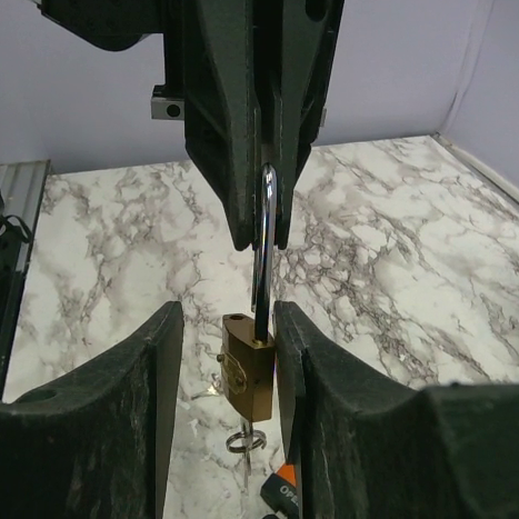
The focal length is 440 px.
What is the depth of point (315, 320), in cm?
49.1
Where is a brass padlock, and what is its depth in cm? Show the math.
Position in the image: (245, 358)
Opposite edges: (243, 415), (249, 317)
Size in the image = √((249 − 243)² + (415 − 317)²) = 98 px
True size ≈ 3.3 cm
Depth = focal length × true size ÷ size in the image = 440 × 3.3 ÷ 98 = 14.8 cm
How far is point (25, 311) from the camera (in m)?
0.498
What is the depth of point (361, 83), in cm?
77.7
